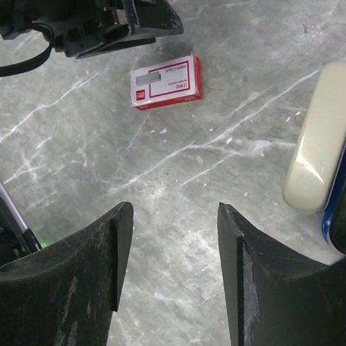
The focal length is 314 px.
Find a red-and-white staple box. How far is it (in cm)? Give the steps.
Position in the image: (166, 81)
Opposite edges: (162, 63), (171, 104)
Span in the image = √((171 − 162)² + (104 − 63)²) = 42 px
True span ≈ 4.0 cm
Distance = focal length × true span ÷ span in the image = 314 × 4.0 ÷ 42 = 29.9 cm
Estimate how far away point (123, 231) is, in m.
0.133
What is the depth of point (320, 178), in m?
0.195
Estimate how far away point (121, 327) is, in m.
0.318
